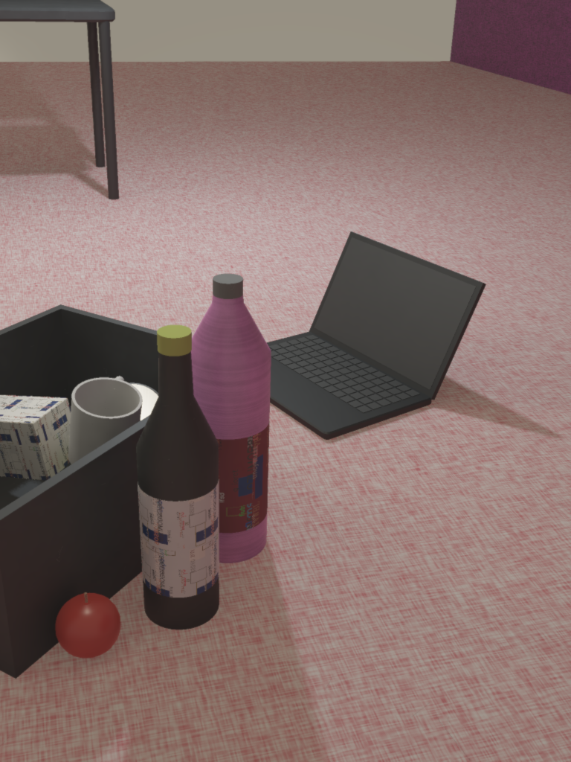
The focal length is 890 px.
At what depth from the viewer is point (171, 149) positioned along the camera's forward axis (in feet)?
9.504

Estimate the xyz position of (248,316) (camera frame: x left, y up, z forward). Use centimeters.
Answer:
(3.6, 6.4, 88.0)

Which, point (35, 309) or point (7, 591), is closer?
point (7, 591)

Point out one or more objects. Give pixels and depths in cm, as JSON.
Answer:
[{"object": "bottle", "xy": [236, 414], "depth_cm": 88.7}]

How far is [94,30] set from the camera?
2.479 metres

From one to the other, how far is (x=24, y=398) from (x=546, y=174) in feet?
6.988

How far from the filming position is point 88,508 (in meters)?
0.839

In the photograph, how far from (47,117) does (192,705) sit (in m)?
2.998

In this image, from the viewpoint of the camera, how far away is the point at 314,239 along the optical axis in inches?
80.83

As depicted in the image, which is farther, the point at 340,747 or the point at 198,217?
the point at 198,217

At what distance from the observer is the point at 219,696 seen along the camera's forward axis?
795 mm

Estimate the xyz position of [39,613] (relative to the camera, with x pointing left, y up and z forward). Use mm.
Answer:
(225, -213, 813)

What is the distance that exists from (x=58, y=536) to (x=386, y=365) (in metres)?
0.703

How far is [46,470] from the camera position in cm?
99.1

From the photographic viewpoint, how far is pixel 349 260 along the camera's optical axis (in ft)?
4.881

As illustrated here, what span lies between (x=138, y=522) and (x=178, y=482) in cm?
14.7

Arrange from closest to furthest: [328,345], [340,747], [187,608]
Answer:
[340,747]
[187,608]
[328,345]

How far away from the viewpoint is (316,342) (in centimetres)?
148.2
